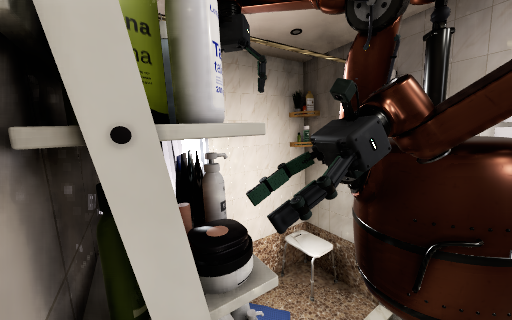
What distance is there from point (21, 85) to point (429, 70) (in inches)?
31.04

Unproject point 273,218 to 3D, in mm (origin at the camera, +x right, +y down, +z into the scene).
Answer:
(20, 66, 225)

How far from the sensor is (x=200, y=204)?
1.208ft

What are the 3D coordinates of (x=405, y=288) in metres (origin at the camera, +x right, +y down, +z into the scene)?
(0.368, 0.316, 0.495)

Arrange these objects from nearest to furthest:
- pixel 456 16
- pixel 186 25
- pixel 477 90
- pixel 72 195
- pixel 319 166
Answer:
pixel 186 25 < pixel 72 195 < pixel 477 90 < pixel 456 16 < pixel 319 166

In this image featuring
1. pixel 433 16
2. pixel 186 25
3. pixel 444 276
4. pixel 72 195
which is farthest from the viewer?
pixel 433 16

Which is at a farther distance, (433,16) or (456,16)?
(456,16)

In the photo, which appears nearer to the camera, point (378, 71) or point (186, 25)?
point (186, 25)

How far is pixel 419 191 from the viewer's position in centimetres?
45.1

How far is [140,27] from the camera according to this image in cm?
18.5

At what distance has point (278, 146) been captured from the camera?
212.3 cm

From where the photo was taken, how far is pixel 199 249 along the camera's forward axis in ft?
0.741

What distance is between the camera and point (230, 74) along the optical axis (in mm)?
1763

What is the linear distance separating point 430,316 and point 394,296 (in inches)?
2.85

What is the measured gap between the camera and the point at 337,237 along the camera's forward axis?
2.077 metres

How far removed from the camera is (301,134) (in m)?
2.288

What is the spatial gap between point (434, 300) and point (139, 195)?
0.659 metres

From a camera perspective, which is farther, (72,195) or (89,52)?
(72,195)

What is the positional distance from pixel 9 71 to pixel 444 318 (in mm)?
809

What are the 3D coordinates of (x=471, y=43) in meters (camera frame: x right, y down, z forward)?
(1.234, -0.667, 1.151)

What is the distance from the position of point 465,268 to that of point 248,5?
79.3cm

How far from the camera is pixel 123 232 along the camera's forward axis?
0.142 metres

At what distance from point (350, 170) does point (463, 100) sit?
0.183 m
